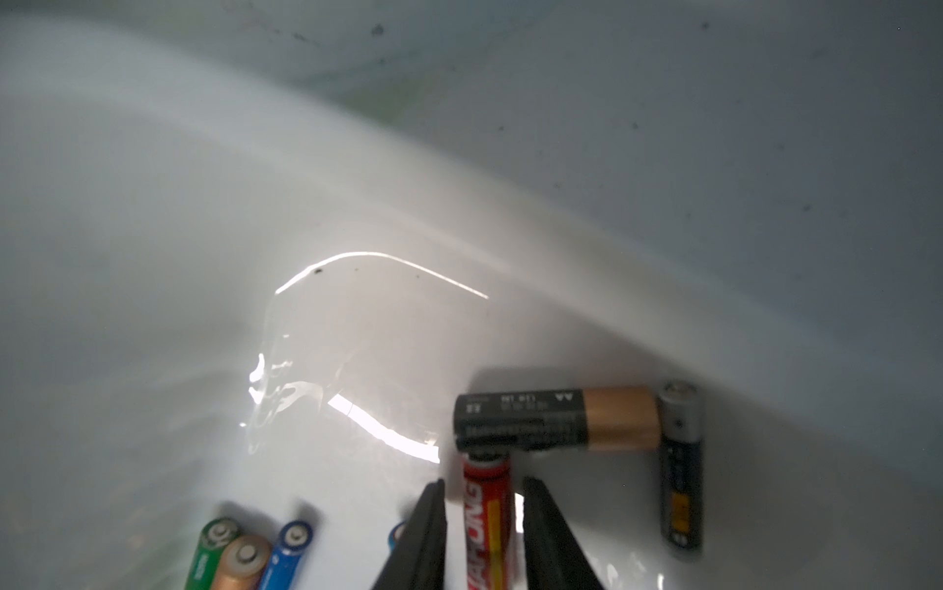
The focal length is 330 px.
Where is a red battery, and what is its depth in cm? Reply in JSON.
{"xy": [488, 516], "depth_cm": 8.5}
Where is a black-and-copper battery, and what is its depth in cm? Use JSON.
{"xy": [557, 419], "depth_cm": 8.2}
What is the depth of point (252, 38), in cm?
8.9
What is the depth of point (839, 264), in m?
0.08
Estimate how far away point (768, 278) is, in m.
0.08
